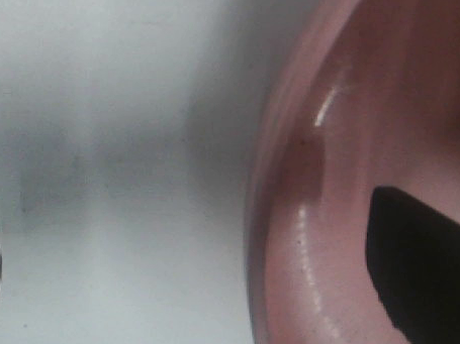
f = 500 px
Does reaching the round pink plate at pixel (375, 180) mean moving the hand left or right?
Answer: right
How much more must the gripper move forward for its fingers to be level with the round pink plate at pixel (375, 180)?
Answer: 0.5 in
